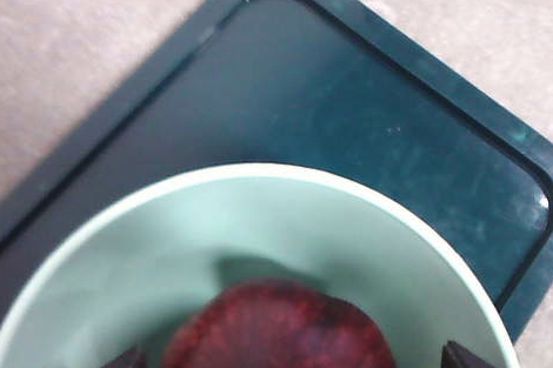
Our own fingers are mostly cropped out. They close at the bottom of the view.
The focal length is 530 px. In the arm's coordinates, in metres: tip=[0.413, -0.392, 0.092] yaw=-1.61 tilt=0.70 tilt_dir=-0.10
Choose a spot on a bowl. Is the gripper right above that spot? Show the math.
Bowl: at (152, 259)
Going straight down, the gripper lands at: (300, 359)
Offset right in the picture: about -0.040 m
Offset up in the picture: about 0.030 m
Picture right, in the arm's axes = (cos(yaw), sin(yaw)) = (cos(-1.61), sin(-1.61)) = (-0.039, -0.999)
Picture up, in the arm's axes = (-sin(yaw), cos(yaw)) = (0.999, -0.039)
Move = offset right * picture right + offset up * picture up = -0.040 * (-0.039, -0.999) + 0.030 * (0.999, -0.039) = (0.032, 0.039) m
Target = tip + move = (0.413, -0.392) + (0.032, 0.039) = (0.445, -0.353) m
Length of the move = sqrt(0.032^2 + 0.039^2) = 0.050 m
Lined up (within 0.02 m)? 0.050 >= 0.02, so no
